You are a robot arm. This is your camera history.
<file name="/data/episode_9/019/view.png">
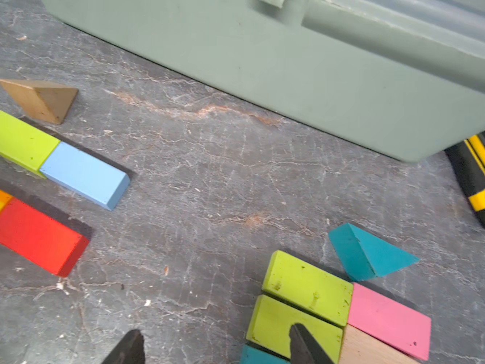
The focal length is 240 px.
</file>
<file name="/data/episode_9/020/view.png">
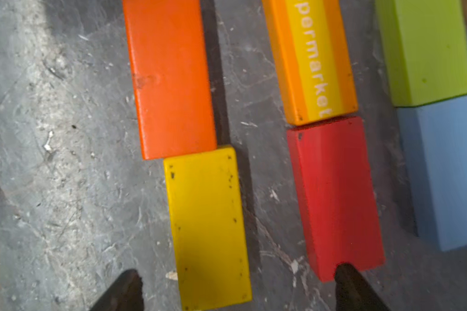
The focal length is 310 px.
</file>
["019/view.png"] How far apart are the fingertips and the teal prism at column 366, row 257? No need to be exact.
5 in from the fingertips.

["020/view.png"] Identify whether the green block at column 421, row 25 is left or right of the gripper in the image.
Looks like right.

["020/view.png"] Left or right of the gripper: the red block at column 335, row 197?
Should be right.

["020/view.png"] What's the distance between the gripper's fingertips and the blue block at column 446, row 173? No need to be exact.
The gap is 4 in.

